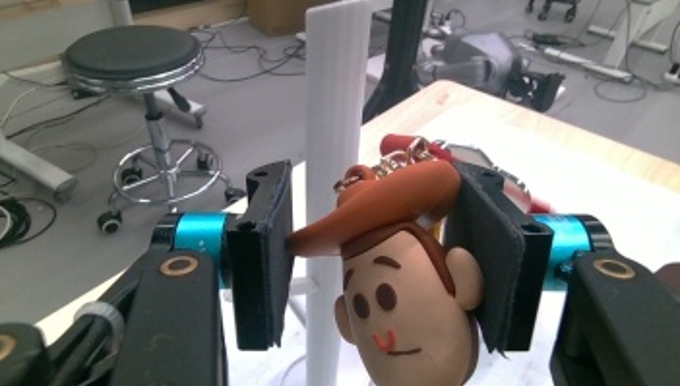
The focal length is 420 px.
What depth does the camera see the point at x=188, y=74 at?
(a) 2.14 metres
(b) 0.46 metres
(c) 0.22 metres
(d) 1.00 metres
d
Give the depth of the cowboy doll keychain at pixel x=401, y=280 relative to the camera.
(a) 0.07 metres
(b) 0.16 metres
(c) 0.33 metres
a
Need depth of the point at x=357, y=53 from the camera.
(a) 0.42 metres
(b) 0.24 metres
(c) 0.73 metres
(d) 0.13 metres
d
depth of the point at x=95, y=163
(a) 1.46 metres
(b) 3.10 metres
a
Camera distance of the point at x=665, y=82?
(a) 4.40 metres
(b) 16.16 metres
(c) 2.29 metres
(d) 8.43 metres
c
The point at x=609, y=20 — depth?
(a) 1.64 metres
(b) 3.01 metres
b
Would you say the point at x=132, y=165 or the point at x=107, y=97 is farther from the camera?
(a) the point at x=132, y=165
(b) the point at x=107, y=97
b
